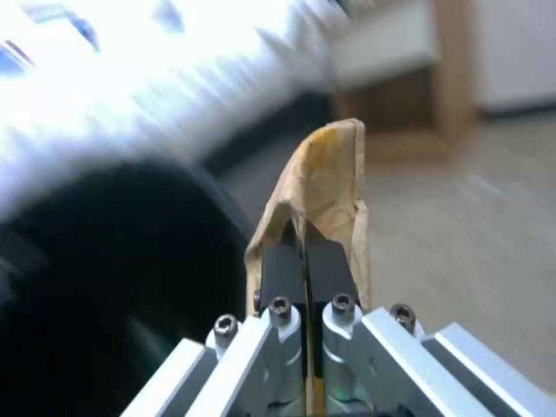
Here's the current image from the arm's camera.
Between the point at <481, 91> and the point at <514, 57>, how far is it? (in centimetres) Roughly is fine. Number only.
12
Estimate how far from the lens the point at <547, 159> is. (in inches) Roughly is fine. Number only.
30
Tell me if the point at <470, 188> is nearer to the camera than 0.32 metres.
No.
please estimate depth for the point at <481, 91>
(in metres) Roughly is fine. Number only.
1.00
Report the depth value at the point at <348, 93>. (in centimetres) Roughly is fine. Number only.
112
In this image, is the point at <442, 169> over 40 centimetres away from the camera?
Yes.
